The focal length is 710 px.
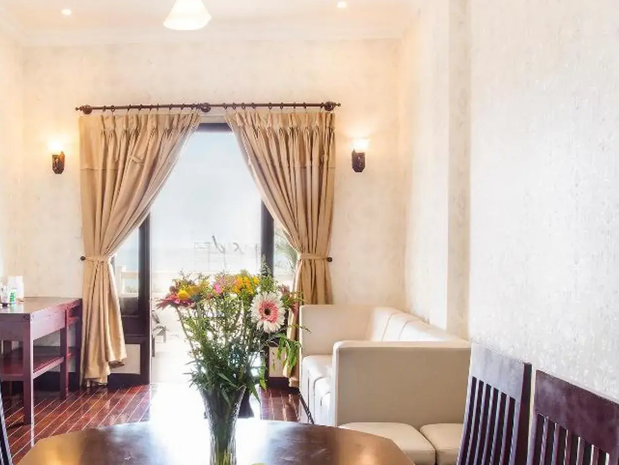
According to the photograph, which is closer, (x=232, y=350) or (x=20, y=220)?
(x=232, y=350)

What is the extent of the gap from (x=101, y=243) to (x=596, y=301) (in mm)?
4064

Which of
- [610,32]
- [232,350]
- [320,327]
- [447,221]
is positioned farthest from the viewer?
[320,327]

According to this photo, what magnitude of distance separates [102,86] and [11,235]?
4.80ft

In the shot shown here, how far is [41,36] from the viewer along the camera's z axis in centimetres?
577

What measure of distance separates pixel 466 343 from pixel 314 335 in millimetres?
2038

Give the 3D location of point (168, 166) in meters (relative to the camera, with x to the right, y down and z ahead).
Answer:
(-1.18, -0.54, 5.80)

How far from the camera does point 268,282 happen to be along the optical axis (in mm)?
1630

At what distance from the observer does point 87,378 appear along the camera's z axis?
5.61 m

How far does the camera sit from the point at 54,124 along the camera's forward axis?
5812mm

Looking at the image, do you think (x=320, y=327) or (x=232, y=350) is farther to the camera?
(x=320, y=327)

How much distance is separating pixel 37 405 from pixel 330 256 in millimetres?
2603

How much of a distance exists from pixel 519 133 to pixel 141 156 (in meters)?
3.24

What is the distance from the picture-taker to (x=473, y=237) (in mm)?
4178

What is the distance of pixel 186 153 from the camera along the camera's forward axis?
6.01 metres

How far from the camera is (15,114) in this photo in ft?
18.3

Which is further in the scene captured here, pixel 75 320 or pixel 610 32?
pixel 75 320

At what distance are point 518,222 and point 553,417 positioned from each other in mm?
1998

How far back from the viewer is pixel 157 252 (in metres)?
5.96

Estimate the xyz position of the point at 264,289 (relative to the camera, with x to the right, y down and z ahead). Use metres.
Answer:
(-0.11, 0.13, 1.60)

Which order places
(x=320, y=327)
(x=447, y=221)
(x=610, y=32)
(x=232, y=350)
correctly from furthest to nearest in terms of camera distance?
(x=320, y=327)
(x=447, y=221)
(x=610, y=32)
(x=232, y=350)

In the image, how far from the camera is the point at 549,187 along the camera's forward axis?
3.07m

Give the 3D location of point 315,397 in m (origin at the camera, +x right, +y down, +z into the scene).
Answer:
(0.02, 1.01, 4.42)
